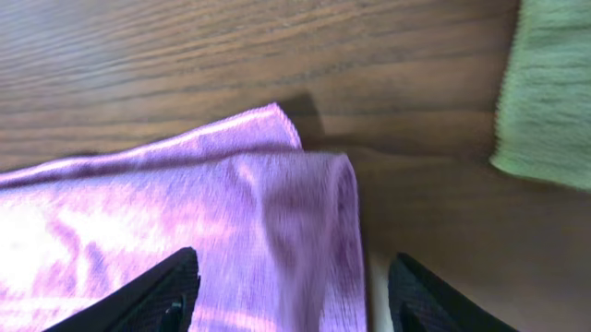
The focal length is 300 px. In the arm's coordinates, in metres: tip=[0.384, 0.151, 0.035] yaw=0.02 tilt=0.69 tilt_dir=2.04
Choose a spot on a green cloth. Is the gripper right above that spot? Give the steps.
Green cloth: pixel (545, 101)
Going straight down, the gripper lands at: (325, 257)
Offset right in the image ≈ 0.085 m
Offset up in the image ≈ 0.060 m
Image right, in the arm's axes = (cos(yaw), sin(yaw)) = (cos(0.02), sin(0.02)) = (1.000, 0.020)
Image up, in the arm's axes = (-sin(yaw), cos(yaw)) = (-0.020, 1.000)
Move = offset right × image right + offset up × image up = 0.085 × (1.000, 0.020) + 0.060 × (-0.020, 1.000) = (0.084, 0.062) m
Target = tip + move = (0.384, 0.151) + (0.084, 0.062) = (0.468, 0.213) m
Distance to move = √(0.084² + 0.062²) = 0.104 m
Lined up (within 0.02 m)? 0.104 ≥ 0.02, so no
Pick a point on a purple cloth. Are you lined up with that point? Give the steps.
Purple cloth: pixel (220, 190)
Going straight down, the gripper lands at: (325, 257)
Offset right in the image ≈ -0.047 m
Offset up in the image ≈ 0.031 m
Image right, in the arm's axes = (cos(yaw), sin(yaw)) = (cos(0.02), sin(0.02)) = (1.000, 0.020)
Image up, in the arm's axes = (-sin(yaw), cos(yaw)) = (-0.020, 1.000)
Move = offset right × image right + offset up × image up = -0.047 × (1.000, 0.020) + 0.031 × (-0.020, 1.000) = (-0.048, 0.030) m
Target = tip + move = (0.384, 0.151) + (-0.048, 0.030) = (0.336, 0.181) m
Distance to move = √((-0.048)² + 0.030²) = 0.057 m
Lined up (within 0.02 m)? 0.057 ≥ 0.02, so no
